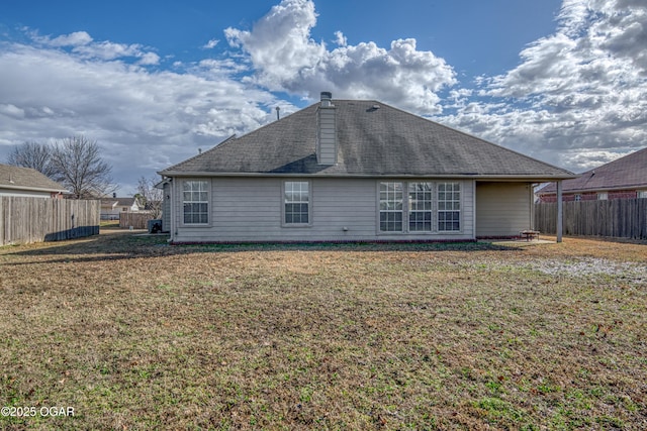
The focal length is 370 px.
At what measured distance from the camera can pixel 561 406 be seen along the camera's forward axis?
2.91m

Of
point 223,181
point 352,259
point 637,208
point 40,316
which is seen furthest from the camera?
point 637,208

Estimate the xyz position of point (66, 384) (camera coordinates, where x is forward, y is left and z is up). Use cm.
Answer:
(324, 224, -147)

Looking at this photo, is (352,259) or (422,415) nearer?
(422,415)

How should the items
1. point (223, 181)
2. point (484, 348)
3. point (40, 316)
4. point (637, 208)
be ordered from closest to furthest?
point (484, 348) < point (40, 316) < point (223, 181) < point (637, 208)

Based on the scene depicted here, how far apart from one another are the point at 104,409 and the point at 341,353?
6.99ft

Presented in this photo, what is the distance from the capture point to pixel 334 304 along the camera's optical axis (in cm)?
572

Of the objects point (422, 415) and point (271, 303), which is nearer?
point (422, 415)

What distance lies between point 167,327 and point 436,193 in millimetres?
11880

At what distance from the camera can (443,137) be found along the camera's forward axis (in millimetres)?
16062

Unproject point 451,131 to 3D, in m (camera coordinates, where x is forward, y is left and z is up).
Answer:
(16.47, -5.68, 3.72)

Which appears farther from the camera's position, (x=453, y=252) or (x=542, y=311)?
(x=453, y=252)

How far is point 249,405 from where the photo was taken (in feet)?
9.55

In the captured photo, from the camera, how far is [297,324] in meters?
4.80

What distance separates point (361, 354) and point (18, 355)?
3537mm

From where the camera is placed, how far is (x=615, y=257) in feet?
35.1

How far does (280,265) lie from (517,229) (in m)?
12.1

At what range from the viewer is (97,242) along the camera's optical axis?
50.5 feet

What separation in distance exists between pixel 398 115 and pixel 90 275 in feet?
45.2

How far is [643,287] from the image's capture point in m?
6.95

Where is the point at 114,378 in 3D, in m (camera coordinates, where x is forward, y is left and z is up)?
(3.34, 1.88, -1.47)

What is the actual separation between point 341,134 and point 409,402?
44.9 feet

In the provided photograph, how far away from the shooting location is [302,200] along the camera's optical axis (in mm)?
14047
